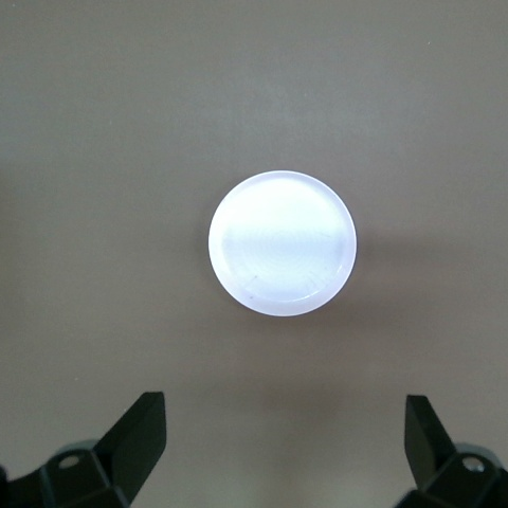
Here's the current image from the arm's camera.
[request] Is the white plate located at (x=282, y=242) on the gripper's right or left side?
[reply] left
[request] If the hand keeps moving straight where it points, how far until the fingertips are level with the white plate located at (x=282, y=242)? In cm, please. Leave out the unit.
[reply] 37.3
